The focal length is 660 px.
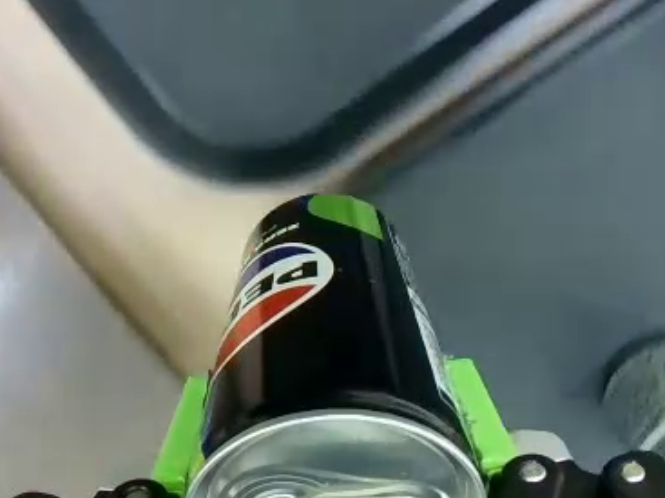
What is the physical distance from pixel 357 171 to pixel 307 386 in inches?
6.20

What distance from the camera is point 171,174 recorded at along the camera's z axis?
10.32 inches

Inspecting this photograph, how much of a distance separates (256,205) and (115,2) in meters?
0.100

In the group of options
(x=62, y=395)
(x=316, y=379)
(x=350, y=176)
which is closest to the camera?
(x=316, y=379)

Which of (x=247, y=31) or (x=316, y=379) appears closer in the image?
(x=316, y=379)

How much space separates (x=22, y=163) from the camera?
0.856 feet

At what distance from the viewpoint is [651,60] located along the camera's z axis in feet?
0.771

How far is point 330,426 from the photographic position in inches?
4.00

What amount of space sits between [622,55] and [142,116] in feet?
0.631

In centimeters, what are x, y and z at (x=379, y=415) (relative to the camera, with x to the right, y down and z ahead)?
(0.8, 2.6, 10.1)

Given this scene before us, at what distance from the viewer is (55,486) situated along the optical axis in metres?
0.343

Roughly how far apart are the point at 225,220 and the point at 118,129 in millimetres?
58

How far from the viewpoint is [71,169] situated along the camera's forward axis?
0.262 m

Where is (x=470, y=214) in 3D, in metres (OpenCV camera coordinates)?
(0.057, -0.014, 0.266)

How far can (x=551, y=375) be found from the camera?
0.984ft

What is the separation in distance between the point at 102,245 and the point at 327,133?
0.365 ft

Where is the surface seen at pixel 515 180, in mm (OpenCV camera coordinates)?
(74, -27, 259)

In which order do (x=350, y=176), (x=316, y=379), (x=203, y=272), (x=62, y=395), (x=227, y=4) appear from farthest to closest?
(x=62, y=395) → (x=203, y=272) → (x=350, y=176) → (x=227, y=4) → (x=316, y=379)

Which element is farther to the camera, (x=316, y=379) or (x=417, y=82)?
(x=417, y=82)

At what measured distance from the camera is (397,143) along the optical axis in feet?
0.831

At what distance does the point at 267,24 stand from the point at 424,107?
0.068m

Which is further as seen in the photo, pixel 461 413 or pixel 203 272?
pixel 203 272

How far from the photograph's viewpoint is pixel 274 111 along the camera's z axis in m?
0.249
